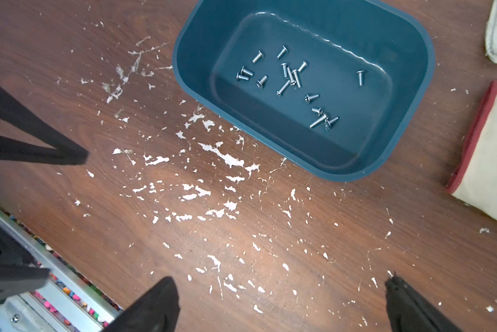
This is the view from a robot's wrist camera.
From the look of it, the dark teal storage box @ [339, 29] is 25.7 cm from the camera.
Aligning the fingers with the dark teal storage box, as seen in the wrist camera, takes a vertical move of 10.9 cm up.
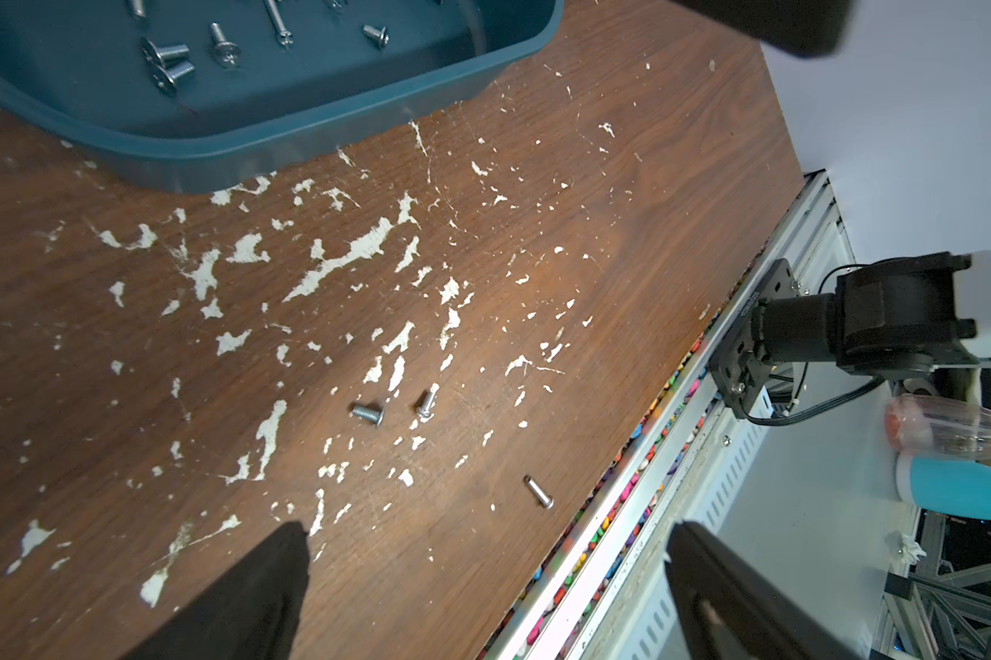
From the look of it, the small silver screw @ [376, 33] is 20.8 cm from the camera.
Aligning the fingers with the small silver screw @ [376, 33], as seen in the wrist camera, takes a vertical move of 13.1 cm up.
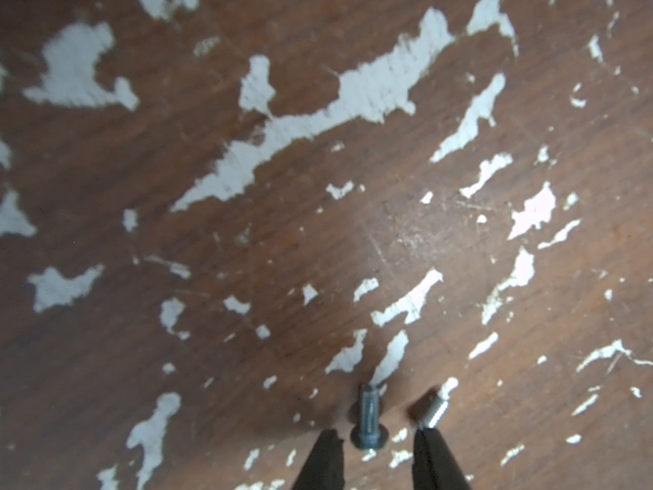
From the look of it, the small grey screw @ [371, 435] is 9.9 cm from the camera.
